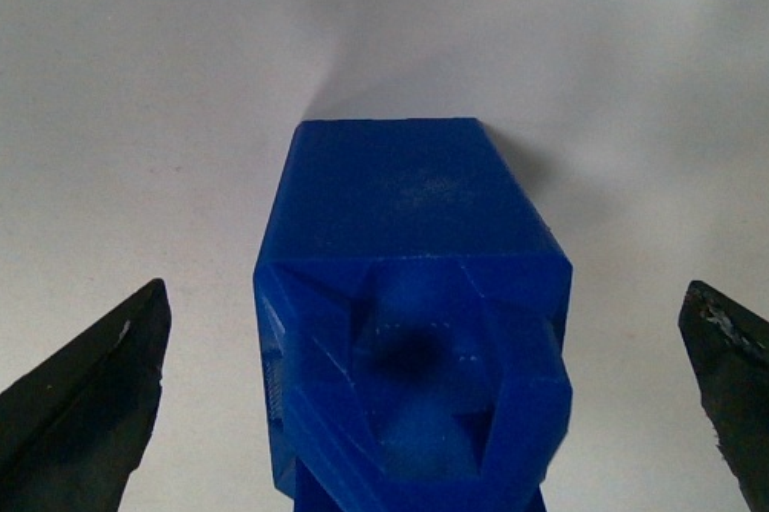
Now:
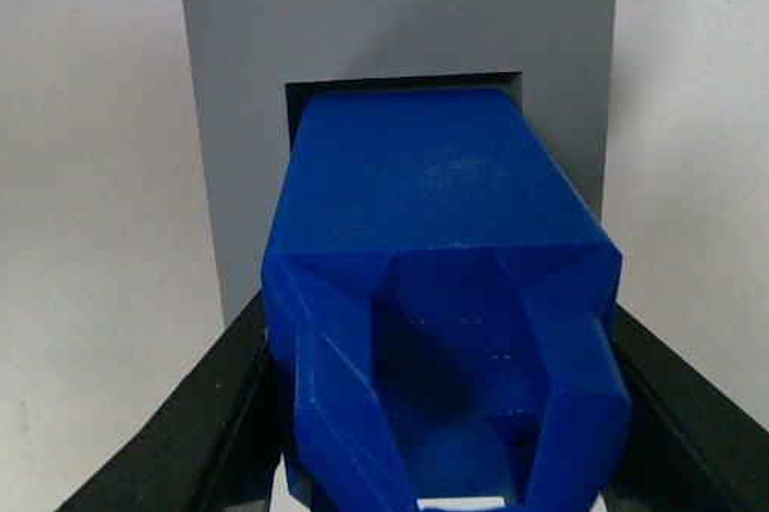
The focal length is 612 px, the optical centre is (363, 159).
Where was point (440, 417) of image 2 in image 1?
moved
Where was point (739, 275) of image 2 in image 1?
out of view
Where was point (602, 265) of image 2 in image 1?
on the gripper
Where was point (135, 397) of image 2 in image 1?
[81, 165]
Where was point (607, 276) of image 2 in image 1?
on the gripper
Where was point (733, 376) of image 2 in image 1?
out of view
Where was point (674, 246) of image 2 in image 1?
out of view
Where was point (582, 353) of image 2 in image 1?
on the gripper
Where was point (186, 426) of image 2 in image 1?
on the gripper
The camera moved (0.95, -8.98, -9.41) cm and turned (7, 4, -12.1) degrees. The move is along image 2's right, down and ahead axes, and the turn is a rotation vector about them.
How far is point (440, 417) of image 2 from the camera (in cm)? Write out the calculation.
In image 1: it moved, so can't triangulate
Estimated depth ≈ 7.5 cm
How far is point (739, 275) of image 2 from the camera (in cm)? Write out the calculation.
In image 1: out of view, so can't triangulate
Estimated depth ≈ 23.7 cm
